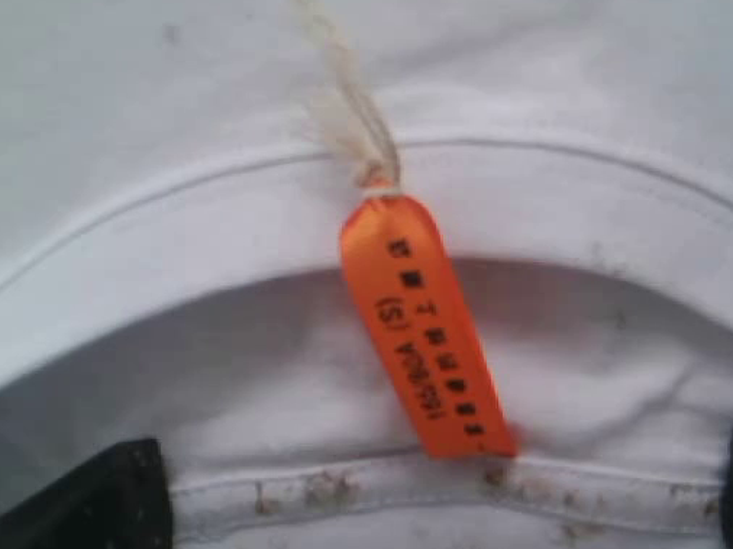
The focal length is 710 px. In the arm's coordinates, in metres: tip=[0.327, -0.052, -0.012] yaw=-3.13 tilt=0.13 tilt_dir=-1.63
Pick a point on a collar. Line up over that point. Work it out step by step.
Collar: at (455, 517)
Spot straight below the gripper: (447, 474)
Offset right in the image ≈ 0.002 m
Offset up in the image ≈ -0.009 m
Image right, in the arm's axes = (cos(yaw), sin(yaw)) = (cos(-3.13), sin(-3.13)) = (-1.000, -0.012)
Image up, in the arm's axes = (-sin(yaw), cos(yaw)) = (0.012, -1.000)
Move = offset right × image right + offset up × image up = 0.002 × (-1.000, -0.012) + (-0.009) × (0.012, -1.000) = (-0.002, 0.009) m
Goal = tip + move = (0.327, -0.052) + (-0.002, 0.009) = (0.325, -0.043) m
Distance to move = √((-0.002)² + 0.009²) = 0.009 m
Already lined up (within 0.02 m)? 0.009 < 0.02, so yes
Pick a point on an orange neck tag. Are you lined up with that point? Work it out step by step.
Orange neck tag: at (423, 329)
Spot straight below the gripper: (447, 474)
Offset right in the image ≈ -0.004 m
Offset up in the image ≈ 0.030 m
Image right, in the arm's axes = (cos(yaw), sin(yaw)) = (cos(-3.13), sin(-3.13)) = (-1.000, -0.012)
Image up, in the arm's axes = (-sin(yaw), cos(yaw)) = (0.012, -1.000)
Move = offset right × image right + offset up × image up = -0.004 × (-1.000, -0.012) + 0.030 × (0.012, -1.000) = (0.004, -0.030) m
Goal = tip + move = (0.327, -0.052) + (0.004, -0.030) = (0.331, -0.082) m
Distance to move = √(0.004² + (-0.030)²) = 0.030 m
Lined up (within 0.02 m)? 0.030 ≥ 0.02, so no
